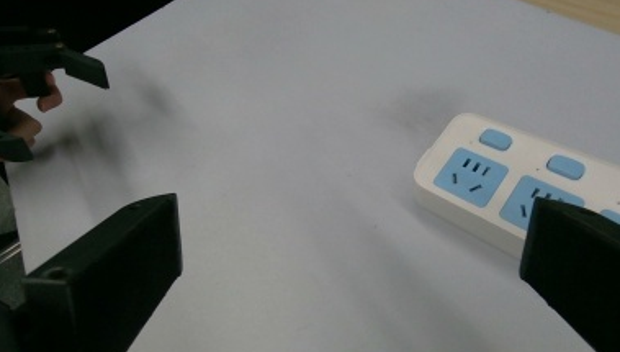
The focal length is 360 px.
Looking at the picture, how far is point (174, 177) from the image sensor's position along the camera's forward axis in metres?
0.324

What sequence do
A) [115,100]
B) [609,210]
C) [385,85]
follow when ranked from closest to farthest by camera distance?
[609,210] → [385,85] → [115,100]

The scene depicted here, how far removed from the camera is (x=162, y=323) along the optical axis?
25.1cm

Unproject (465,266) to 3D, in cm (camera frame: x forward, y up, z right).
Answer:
(21.8, -5.6, 9.6)

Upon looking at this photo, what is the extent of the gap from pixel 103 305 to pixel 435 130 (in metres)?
0.260

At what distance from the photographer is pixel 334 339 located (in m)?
0.216

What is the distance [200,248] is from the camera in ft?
0.906

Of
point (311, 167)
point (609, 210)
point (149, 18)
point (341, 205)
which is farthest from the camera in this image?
point (149, 18)

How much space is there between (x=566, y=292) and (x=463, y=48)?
28.9 cm

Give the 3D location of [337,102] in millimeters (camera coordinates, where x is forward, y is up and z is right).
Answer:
(321, 66, 25)

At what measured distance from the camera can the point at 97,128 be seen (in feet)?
1.293

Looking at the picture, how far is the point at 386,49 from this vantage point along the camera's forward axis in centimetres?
34.2

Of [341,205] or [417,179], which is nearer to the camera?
[417,179]

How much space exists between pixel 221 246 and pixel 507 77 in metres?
0.266

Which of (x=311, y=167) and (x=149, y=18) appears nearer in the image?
(x=311, y=167)

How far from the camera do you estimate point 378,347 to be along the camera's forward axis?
8.15 inches

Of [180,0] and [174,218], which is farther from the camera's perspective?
[180,0]

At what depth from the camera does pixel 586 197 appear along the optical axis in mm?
195

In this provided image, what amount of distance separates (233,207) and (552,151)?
0.227 meters

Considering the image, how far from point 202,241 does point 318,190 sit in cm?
10.0

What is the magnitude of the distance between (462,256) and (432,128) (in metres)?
0.105

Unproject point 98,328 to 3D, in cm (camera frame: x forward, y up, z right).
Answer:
(6.3, -2.7, -3.7)

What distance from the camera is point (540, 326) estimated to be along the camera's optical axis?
19.1 cm
